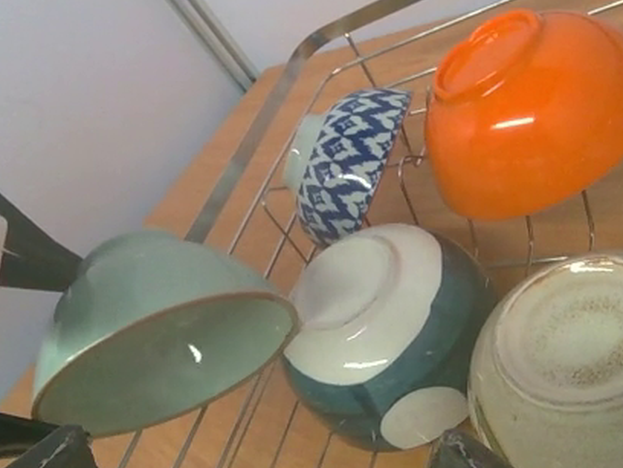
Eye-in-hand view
Give a pixel on a teal-banded white bowl, and its distance along the optical axis in m. -> [388, 328], 0.261 metres
Camera-to-spot at pixel [80, 321] range? Answer in a sentence. -> The range from the camera to the spot at pixel [80, 321] is 0.223 metres.
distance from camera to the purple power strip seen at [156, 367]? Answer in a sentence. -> There isn't a purple power strip in this view.
